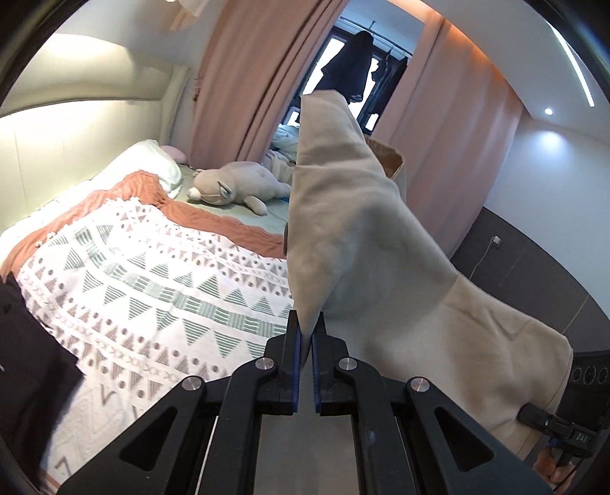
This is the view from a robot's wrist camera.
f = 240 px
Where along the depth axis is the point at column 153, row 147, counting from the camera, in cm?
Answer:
95.1 centimeters.
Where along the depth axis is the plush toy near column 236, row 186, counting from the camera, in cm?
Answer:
105.7 centimeters.
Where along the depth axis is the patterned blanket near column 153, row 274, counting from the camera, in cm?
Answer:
53.7 centimeters.
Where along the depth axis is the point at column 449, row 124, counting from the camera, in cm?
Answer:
129.4 centimeters.
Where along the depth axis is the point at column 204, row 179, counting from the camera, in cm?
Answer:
97.5 centimeters.
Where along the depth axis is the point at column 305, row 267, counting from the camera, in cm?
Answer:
11.8 centimeters.
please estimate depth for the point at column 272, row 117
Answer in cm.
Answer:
123.8 centimeters.
